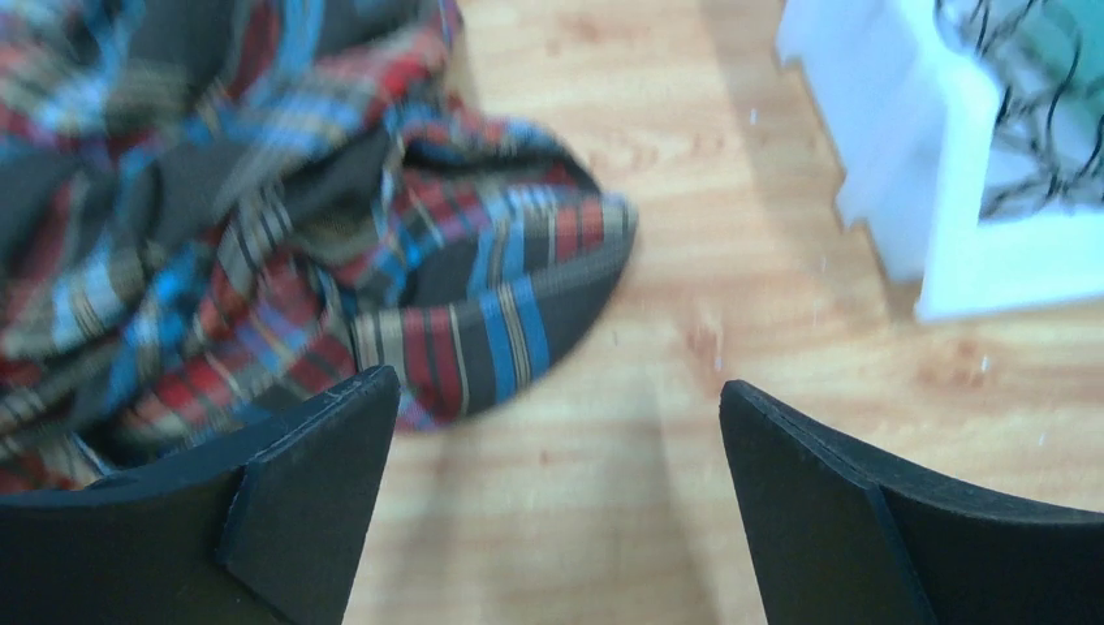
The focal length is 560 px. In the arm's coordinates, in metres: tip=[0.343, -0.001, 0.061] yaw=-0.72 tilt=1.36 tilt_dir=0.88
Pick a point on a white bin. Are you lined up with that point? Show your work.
White bin: at (964, 249)
Going straight down, the gripper lands at: (574, 440)
Gap right in the picture ≈ 0.118 m
Gap up in the picture ≈ 0.044 m
Picture right, in the arm's axes = (cos(yaw), sin(yaw)) = (cos(-0.72), sin(-0.72)) = (0.752, -0.659)
Picture up, in the arm's axes = (-sin(yaw), cos(yaw)) = (0.659, 0.752)
Move = gap right × picture right + gap up × picture up = 0.118 × (0.752, -0.659) + 0.044 × (0.659, 0.752) = (0.118, -0.045) m
Goal = tip + move = (0.343, -0.001) + (0.118, -0.045) = (0.461, -0.046) m
Distance to move = √(0.118² + (-0.045)²) = 0.126 m
Lined up (within 0.02 m)? 0.126 ≥ 0.02, so no
